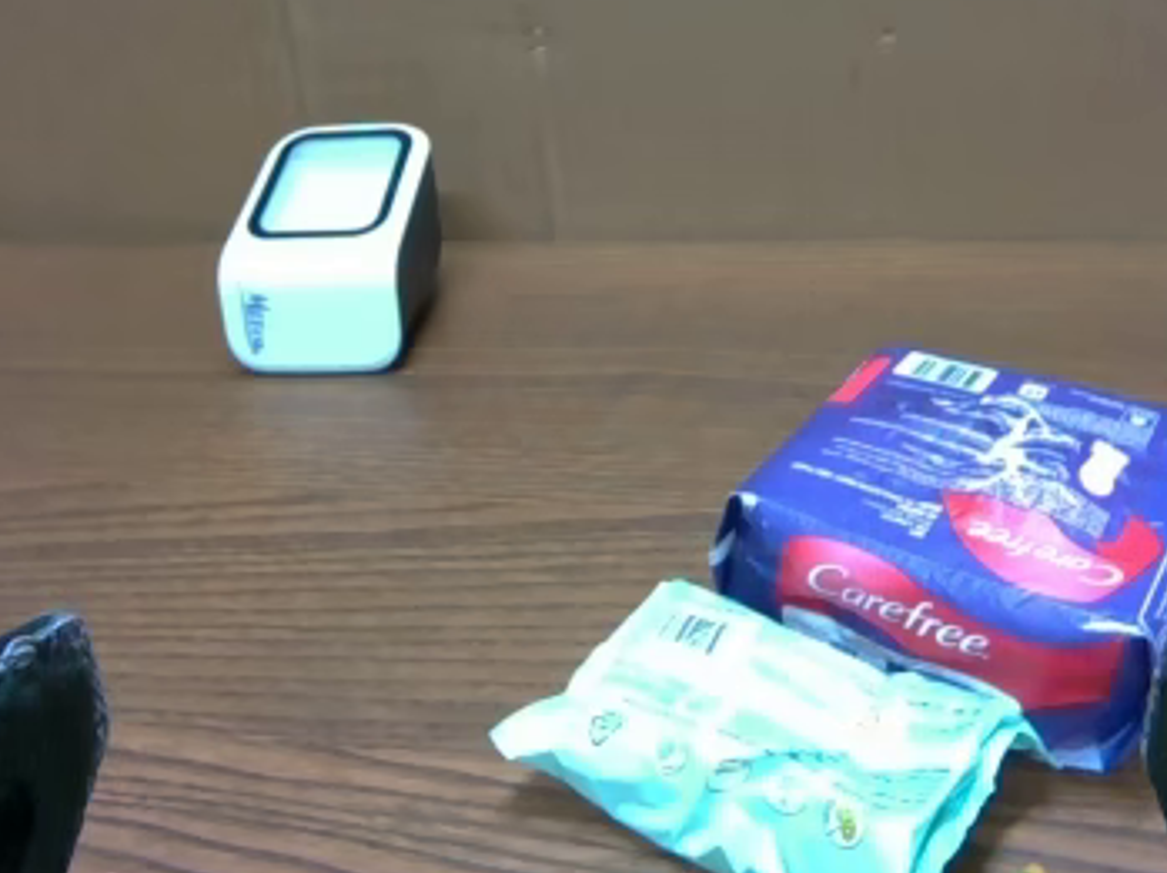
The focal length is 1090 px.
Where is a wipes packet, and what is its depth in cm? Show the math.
Position in the image: (797, 764)
Opposite edges: (571, 682), (972, 823)
Apparent size = sqrt((972 - 571)^2 + (823 - 682)^2) = 425 px
True size ≈ 10.8 cm
Distance from the camera = focal length * true size / apparent size = 1090 * 10.8 / 425 = 27.7 cm
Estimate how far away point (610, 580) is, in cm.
37.8
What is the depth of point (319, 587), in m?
0.387
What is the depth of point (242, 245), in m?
0.528
